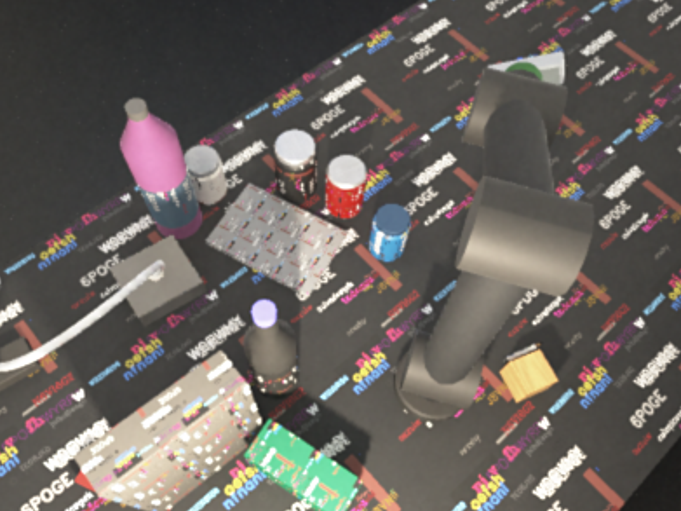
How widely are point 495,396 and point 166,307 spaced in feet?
1.952

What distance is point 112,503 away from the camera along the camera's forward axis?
89.3 centimetres

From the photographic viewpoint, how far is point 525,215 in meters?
0.561

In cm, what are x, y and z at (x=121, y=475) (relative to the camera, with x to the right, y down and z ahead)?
(-24.5, 24.5, 63.7)

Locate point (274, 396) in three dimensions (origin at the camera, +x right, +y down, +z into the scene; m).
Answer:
(-0.111, 0.237, 0.964)

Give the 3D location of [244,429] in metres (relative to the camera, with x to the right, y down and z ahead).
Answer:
(-0.141, 0.258, 0.848)

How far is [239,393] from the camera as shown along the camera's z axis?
0.699 meters

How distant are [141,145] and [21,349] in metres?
0.410

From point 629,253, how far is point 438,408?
1.696 ft

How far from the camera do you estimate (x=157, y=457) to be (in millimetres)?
667

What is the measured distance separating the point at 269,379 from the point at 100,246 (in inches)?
18.19

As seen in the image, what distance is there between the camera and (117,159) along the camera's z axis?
2106mm

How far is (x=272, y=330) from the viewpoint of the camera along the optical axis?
76.3 centimetres

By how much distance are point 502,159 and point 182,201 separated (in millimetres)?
587

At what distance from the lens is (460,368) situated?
820 mm

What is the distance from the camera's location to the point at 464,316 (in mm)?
706

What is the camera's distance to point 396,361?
1.024 metres
